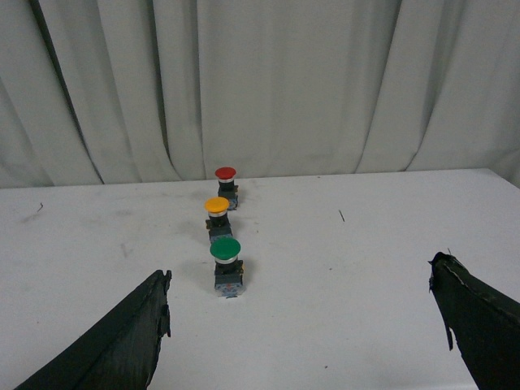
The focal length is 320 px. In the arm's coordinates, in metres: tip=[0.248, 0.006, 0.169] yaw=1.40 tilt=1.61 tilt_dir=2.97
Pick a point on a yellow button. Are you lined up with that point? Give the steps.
Yellow button: at (216, 216)
Where the gripper would land if lowered straight down: below the picture
Offset right in the picture ≈ -0.082 m
Offset up in the picture ≈ 0.342 m
Picture right, in the arm's axes = (cos(yaw), sin(yaw)) = (cos(1.40), sin(1.40)) = (0.170, 0.985)
Picture up, in the arm's axes = (-sin(yaw), cos(yaw)) = (-0.985, 0.170)
Move = offset right · picture right + offset up · picture up = -0.082 · (0.170, 0.985) + 0.342 · (-0.985, 0.170) = (-0.351, -0.023) m
Target = tip + move = (0.248, 0.006) + (-0.351, -0.023) = (-0.103, -0.017) m
Length of the move = √((-0.351)² + (-0.023)²) = 0.352 m
Lined up (within 0.02 m)? 0.352 ≥ 0.02, so no
